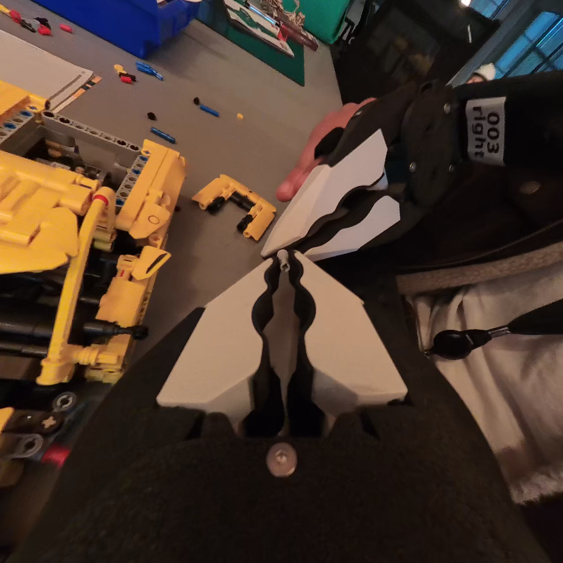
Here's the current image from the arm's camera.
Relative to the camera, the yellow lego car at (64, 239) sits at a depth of 4.1 inches.
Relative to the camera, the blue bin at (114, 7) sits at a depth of 11.6 inches.
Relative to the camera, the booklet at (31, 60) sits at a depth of 9.7 inches.
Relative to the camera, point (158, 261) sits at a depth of 5.8 inches.
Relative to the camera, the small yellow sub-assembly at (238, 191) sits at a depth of 10.6 inches.
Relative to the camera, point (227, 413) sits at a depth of 2.6 inches.
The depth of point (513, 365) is 9.0 inches.
